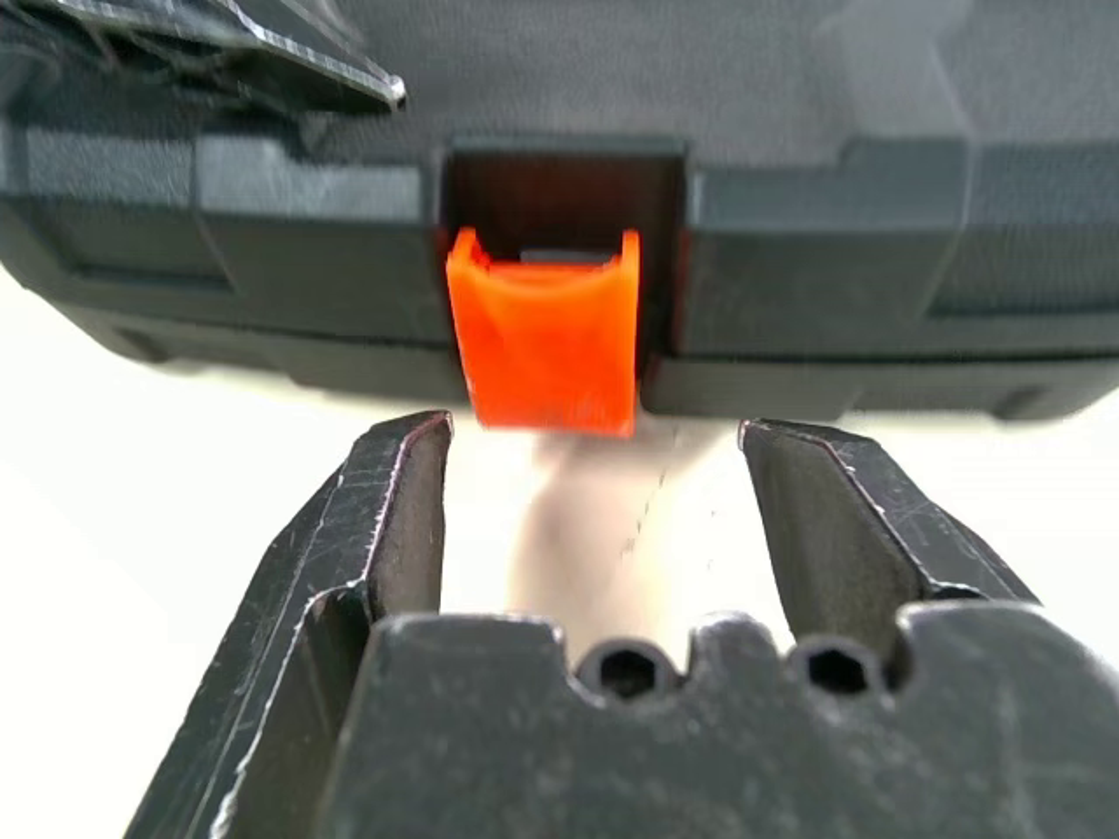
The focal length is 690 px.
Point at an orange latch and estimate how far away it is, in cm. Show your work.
Pixel: (541, 332)
Edge pixels: (456, 330), (637, 333)
Size in pixels = √((637 − 456)² + (333 − 330)²) = 181 px
Physical size ≈ 2.6 cm
Distance = focal length × physical size ÷ size in pixels = 690 × 2.6 ÷ 181 = 9.9 cm
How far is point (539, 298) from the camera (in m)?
0.093
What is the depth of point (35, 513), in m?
0.141
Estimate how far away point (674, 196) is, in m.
0.096
